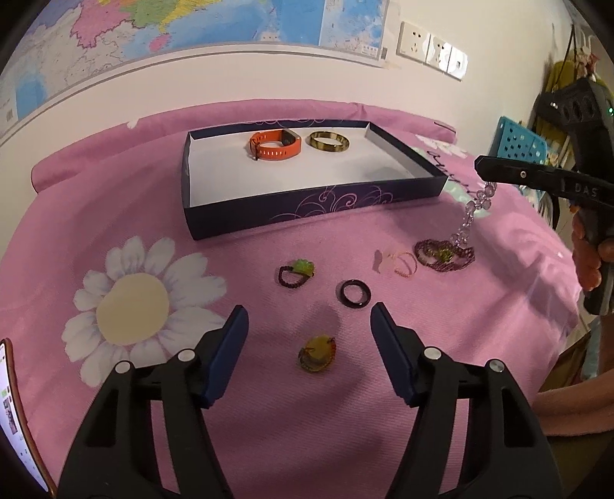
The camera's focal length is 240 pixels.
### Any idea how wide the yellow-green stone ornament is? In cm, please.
2.1

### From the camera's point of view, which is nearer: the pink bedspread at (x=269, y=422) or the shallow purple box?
pink bedspread

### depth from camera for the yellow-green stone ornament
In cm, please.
11.9

